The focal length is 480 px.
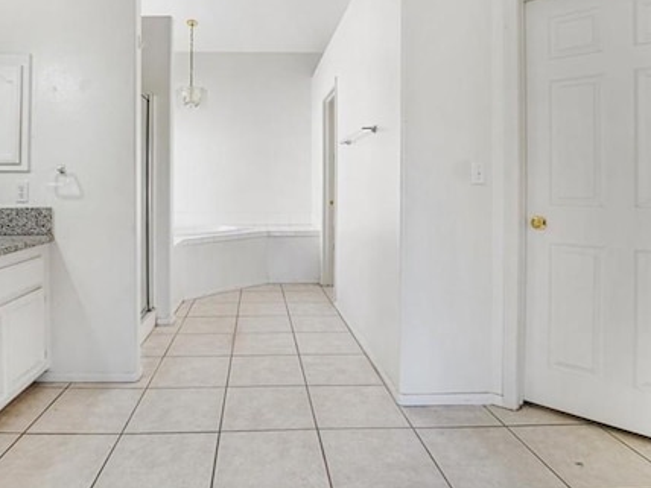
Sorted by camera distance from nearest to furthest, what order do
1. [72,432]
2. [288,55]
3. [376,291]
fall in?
1. [72,432]
2. [376,291]
3. [288,55]

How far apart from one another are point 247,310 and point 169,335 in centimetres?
90

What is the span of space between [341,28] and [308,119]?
1.88m

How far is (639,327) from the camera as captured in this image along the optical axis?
2220mm

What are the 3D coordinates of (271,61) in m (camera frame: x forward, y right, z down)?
(5.75, -0.67, -2.23)

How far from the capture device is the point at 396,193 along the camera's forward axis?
2502 millimetres

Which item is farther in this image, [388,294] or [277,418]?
[388,294]

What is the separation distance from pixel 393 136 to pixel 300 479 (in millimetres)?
1693

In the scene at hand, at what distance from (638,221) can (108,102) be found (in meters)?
2.60

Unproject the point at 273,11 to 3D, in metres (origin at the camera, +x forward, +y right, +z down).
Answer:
(4.77, -0.54, -2.37)

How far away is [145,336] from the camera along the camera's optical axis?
10.9 ft

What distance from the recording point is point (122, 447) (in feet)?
6.33

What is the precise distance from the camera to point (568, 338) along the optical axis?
2.40 meters

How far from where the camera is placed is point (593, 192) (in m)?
2.30

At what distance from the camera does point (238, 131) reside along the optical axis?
575 cm

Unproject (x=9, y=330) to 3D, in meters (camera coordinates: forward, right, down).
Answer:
(2.06, -1.45, 0.40)

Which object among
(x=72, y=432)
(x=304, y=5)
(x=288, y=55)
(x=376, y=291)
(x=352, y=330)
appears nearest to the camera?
(x=72, y=432)

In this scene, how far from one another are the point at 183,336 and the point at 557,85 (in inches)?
109

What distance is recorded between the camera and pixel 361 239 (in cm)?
341

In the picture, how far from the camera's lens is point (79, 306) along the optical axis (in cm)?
252

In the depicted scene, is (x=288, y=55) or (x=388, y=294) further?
(x=288, y=55)

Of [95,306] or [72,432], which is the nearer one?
[72,432]

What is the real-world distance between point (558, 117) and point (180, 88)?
442cm
